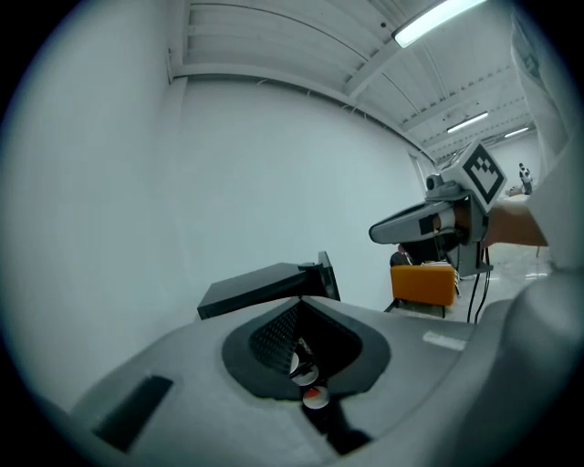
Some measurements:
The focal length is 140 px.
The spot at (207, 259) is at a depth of 66.7 centimetres.
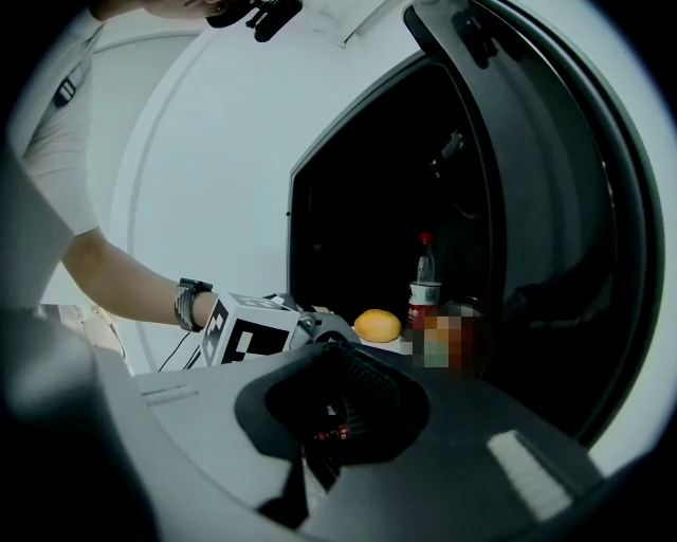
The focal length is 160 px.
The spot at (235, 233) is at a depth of 49.6 centimetres.
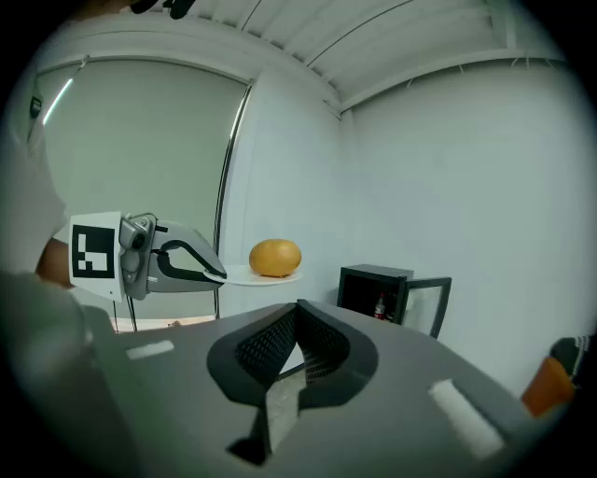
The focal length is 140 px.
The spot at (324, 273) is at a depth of 112.7 centimetres.
